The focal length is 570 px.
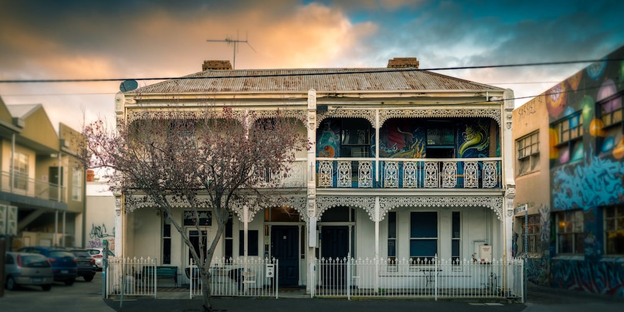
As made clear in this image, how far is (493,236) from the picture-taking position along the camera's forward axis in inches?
784

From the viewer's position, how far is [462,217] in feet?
66.5

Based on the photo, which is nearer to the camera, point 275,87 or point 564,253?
point 564,253

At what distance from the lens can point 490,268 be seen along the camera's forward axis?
19000 mm

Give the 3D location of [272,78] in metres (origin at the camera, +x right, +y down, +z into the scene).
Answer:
(-1.50, -2.95, 21.53)

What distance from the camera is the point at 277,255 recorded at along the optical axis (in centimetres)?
2052

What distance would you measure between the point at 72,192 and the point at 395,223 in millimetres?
17238

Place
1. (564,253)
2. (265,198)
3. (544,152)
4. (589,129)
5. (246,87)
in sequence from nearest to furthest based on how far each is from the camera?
(589,129)
(544,152)
(564,253)
(265,198)
(246,87)

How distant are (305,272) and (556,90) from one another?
53.0 feet

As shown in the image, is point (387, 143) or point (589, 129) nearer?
point (589, 129)

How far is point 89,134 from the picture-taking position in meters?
14.5

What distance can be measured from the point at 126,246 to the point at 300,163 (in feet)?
21.3

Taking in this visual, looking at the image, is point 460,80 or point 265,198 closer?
point 265,198

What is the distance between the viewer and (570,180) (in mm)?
5133

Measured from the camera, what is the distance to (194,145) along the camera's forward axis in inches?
587

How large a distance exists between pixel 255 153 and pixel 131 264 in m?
6.01

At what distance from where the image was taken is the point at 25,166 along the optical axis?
3791mm

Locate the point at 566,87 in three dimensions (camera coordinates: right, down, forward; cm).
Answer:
(216, -58, 482)

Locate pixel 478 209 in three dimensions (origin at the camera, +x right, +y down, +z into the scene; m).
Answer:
(5.94, 1.93, 20.28)

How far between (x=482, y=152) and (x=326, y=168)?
5836mm

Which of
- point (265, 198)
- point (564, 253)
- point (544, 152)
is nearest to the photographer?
point (544, 152)

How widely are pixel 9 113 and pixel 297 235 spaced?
1739 centimetres

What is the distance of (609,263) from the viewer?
4410 mm
